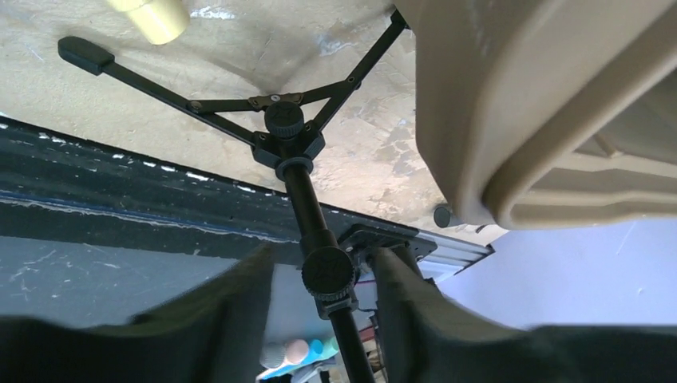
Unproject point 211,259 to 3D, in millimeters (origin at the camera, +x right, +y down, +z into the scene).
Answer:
(-145, 72, 377)

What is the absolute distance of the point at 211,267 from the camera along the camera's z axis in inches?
15.41

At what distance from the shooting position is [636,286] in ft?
1.743

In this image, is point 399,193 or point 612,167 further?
point 399,193

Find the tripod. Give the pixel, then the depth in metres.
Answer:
[304,199], 0.178 metres

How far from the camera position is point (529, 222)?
0.075 m

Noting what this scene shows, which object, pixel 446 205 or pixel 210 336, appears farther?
pixel 446 205

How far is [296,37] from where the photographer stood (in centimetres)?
21.2

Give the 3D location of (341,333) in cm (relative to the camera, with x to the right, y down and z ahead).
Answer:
(-0.1, 6.0, 14.7)

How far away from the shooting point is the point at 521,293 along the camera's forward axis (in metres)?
0.645

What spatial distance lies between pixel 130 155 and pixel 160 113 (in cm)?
4.5

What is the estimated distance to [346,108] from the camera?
273mm

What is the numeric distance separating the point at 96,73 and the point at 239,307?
165 mm

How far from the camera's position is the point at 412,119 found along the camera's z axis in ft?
1.010

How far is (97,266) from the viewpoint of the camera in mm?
324

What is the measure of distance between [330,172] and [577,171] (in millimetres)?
256

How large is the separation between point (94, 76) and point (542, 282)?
70.3 centimetres
